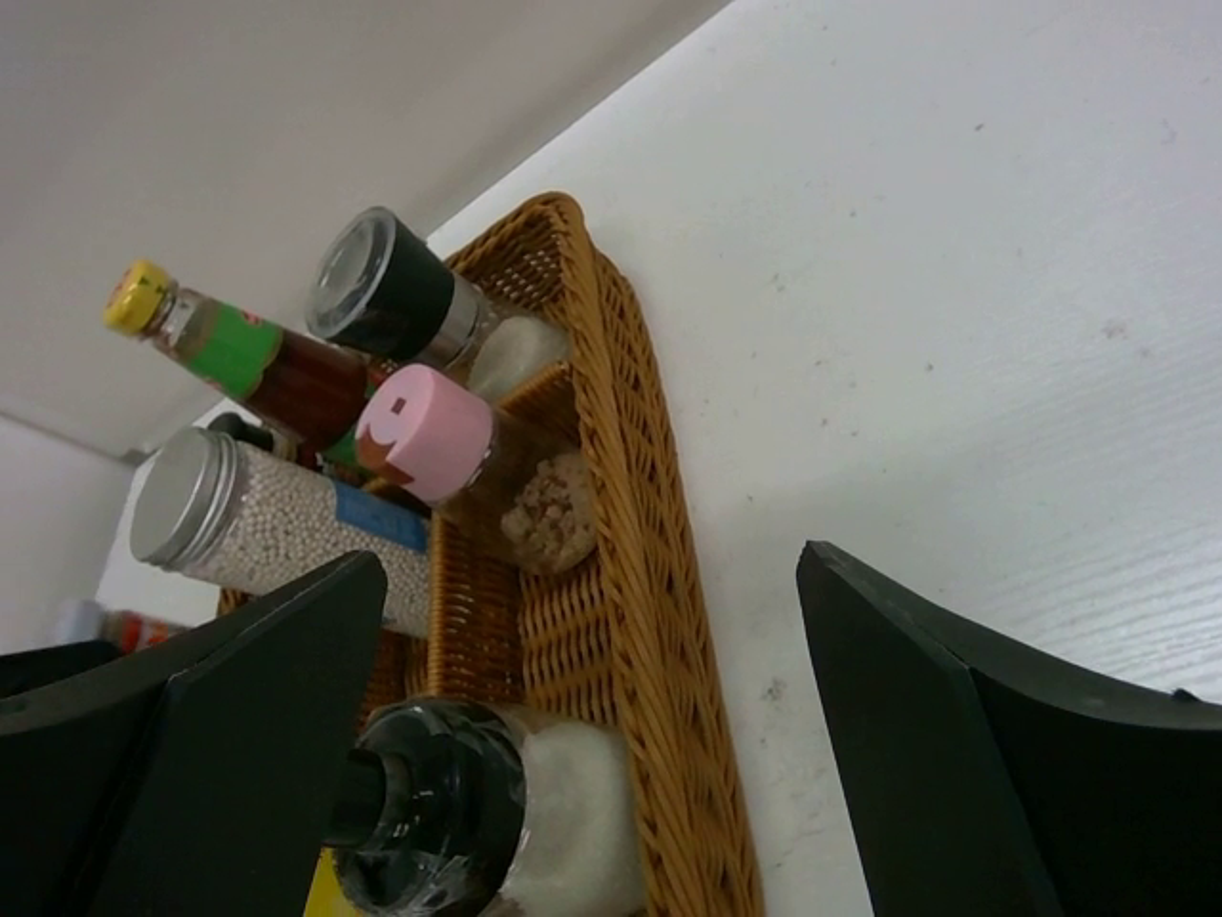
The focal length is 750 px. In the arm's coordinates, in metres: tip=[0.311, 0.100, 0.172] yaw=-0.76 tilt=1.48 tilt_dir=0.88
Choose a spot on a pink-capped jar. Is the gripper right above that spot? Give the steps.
Pink-capped jar: pixel (503, 478)
Where the gripper would land: (885, 717)
Offset right in the image ≈ -0.111 m
Offset up in the image ≈ 0.100 m
Image right, in the arm's axes = (cos(yaw), sin(yaw)) = (cos(-0.76), sin(-0.76)) = (0.725, -0.689)
Image up, in the arm's axes = (-sin(yaw), cos(yaw)) = (0.689, 0.725)
Move = offset right × image right + offset up × image up = -0.111 × (0.725, -0.689) + 0.100 × (0.689, 0.725) = (-0.012, 0.149) m
New position = tip + move = (0.311, 0.100) + (-0.012, 0.149) = (0.299, 0.249) m
Distance to move = √((-0.012)² + 0.149²) = 0.149 m
Lined up (within 0.02 m)? 0.149 ≥ 0.02, so no
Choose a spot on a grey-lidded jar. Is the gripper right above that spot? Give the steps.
Grey-lidded jar: pixel (388, 300)
Where the gripper would land: (885, 717)
Offset right in the image ≈ -0.118 m
Offset up in the image ≈ 0.159 m
Image right, in the arm's axes = (cos(yaw), sin(yaw)) = (cos(-0.76), sin(-0.76)) = (0.725, -0.689)
Image up, in the arm's axes = (-sin(yaw), cos(yaw)) = (0.689, 0.725)
Move = offset right × image right + offset up × image up = -0.118 × (0.725, -0.689) + 0.159 × (0.689, 0.725) = (0.024, 0.197) m
New position = tip + move = (0.311, 0.100) + (0.024, 0.197) = (0.335, 0.297) m
Distance to move = √(0.024² + 0.197²) = 0.198 m
Lined up (within 0.02 m)? 0.198 ≥ 0.02, so no
